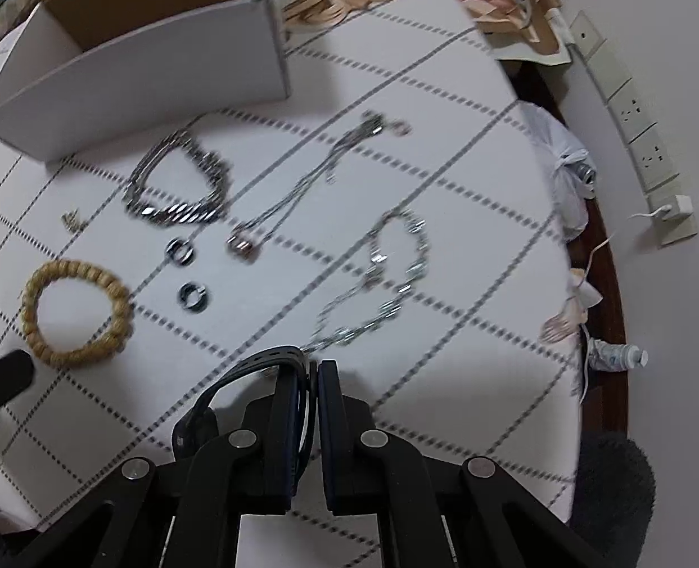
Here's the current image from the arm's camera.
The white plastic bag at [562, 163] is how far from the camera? ~0.479 meters.
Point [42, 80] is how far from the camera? ~0.099 meters.
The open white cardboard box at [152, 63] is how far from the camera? ~0.126 meters.
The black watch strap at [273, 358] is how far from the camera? ~0.130 meters.
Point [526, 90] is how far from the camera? ~0.635 meters.
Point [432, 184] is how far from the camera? ~0.174 meters.
